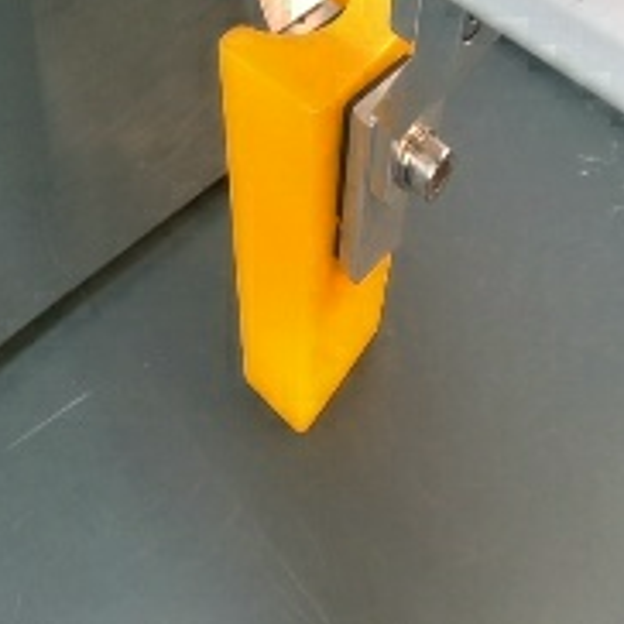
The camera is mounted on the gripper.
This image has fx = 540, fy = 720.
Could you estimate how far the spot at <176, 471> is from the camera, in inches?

about 7.0 inches

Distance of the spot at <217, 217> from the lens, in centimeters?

about 23.4 centimeters

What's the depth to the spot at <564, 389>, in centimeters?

about 19.9 centimeters

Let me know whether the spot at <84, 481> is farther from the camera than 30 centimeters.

nope

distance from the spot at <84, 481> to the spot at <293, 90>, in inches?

about 4.7 inches

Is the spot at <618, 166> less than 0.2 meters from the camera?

nope

